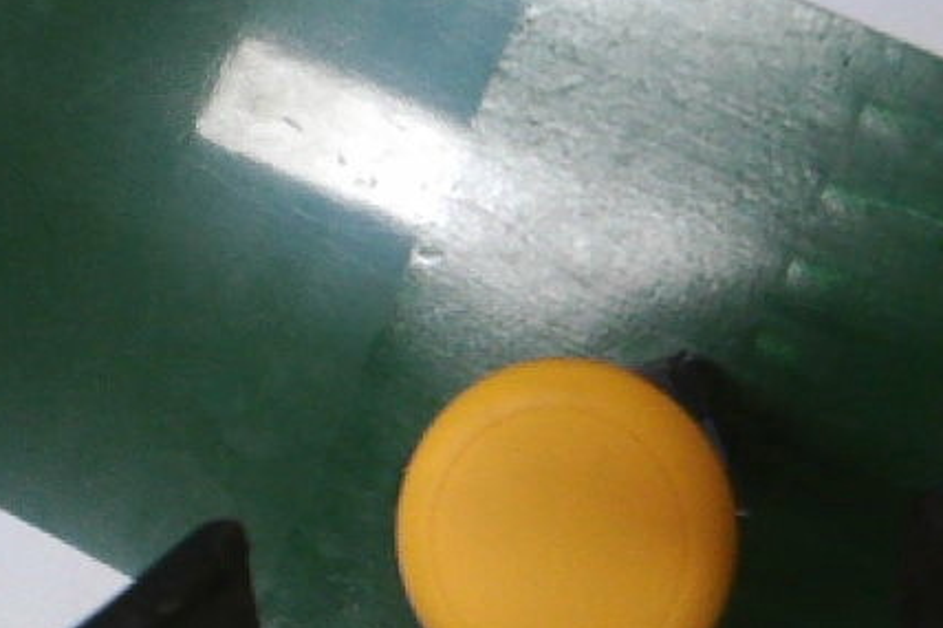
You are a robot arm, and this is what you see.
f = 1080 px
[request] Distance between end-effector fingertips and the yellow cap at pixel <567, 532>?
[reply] About 0.6 inches.
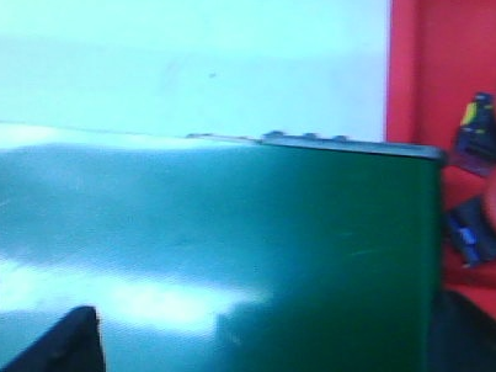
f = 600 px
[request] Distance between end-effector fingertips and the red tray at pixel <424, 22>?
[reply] About 10.8 inches.
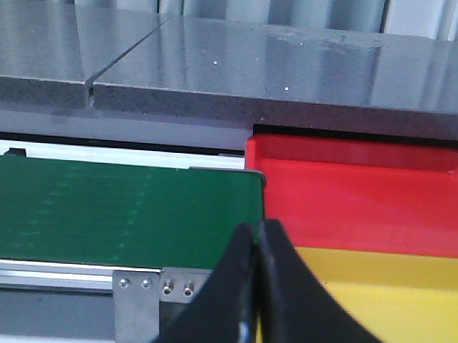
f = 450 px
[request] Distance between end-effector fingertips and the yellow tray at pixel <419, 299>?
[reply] About 13.6 inches.
